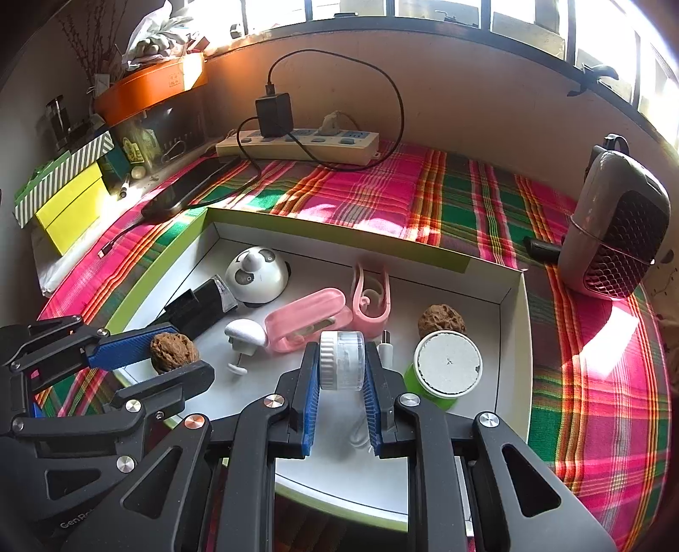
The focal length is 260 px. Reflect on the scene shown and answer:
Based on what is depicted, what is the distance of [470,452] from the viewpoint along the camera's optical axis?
0.199 feet

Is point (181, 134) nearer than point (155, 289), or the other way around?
point (155, 289)

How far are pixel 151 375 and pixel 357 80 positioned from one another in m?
0.453

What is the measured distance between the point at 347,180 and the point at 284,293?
0.556ft

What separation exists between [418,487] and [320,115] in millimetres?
487

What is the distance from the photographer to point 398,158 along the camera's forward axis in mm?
324

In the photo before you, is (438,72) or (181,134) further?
(181,134)

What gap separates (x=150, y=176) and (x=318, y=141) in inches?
13.60

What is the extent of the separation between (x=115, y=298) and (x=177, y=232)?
0.318 ft

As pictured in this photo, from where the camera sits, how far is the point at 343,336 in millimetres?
110

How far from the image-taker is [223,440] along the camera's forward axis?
63 mm

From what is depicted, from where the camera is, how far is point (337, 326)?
0.144 metres

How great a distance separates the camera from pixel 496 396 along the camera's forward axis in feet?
0.394

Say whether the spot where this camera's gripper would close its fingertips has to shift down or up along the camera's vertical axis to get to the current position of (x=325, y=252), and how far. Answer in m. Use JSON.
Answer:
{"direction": "up", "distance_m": 0.059}

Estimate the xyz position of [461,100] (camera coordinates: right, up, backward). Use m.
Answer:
(0.182, 0.270, -0.280)

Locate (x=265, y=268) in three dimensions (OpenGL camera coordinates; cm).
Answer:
(-4.7, 1.1, -16.6)

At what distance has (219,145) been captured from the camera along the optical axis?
35.3 centimetres

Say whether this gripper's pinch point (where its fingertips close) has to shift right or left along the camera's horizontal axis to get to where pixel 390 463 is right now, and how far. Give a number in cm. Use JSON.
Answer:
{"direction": "right", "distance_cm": 2.5}

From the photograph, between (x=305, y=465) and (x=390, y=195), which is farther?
(x=390, y=195)

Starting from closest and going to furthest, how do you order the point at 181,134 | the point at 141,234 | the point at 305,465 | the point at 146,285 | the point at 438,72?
1. the point at 305,465
2. the point at 146,285
3. the point at 141,234
4. the point at 438,72
5. the point at 181,134

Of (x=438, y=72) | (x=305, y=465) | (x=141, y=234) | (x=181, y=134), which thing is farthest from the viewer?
(x=181, y=134)

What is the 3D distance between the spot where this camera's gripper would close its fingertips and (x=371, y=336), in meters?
0.027

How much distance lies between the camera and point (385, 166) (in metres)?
0.306

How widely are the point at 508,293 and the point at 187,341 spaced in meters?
0.194

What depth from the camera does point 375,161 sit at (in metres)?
0.314

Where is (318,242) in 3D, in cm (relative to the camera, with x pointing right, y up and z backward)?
(-1.3, 3.0, -17.9)

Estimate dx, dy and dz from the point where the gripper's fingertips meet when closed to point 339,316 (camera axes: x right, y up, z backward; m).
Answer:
(0.000, 0.019, -0.015)
